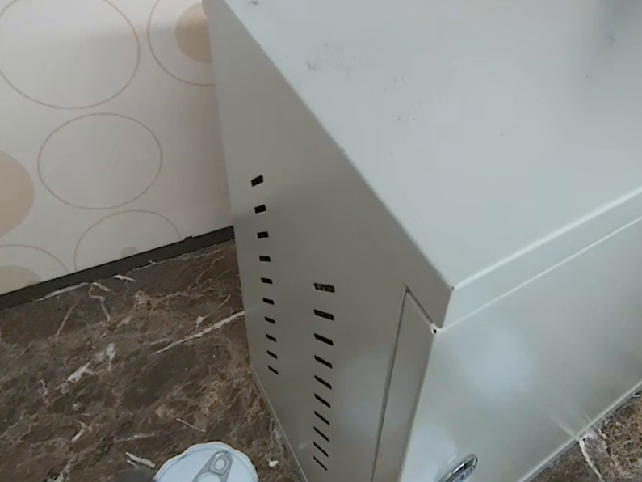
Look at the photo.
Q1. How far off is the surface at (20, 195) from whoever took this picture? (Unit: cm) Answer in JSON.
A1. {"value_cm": 56.6}

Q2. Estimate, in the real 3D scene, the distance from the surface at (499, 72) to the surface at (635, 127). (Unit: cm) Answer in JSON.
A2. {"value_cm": 6.2}

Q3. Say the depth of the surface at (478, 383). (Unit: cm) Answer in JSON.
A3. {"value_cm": 21.9}

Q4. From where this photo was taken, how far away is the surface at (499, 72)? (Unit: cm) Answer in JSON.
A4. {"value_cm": 22.4}

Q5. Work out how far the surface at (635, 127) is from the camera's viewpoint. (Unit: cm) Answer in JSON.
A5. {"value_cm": 19.9}

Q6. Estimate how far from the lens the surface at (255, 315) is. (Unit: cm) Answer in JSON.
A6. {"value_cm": 43.3}

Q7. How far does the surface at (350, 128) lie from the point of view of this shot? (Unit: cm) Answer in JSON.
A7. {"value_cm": 19.4}

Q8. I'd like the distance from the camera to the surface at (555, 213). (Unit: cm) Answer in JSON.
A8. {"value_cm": 16.7}

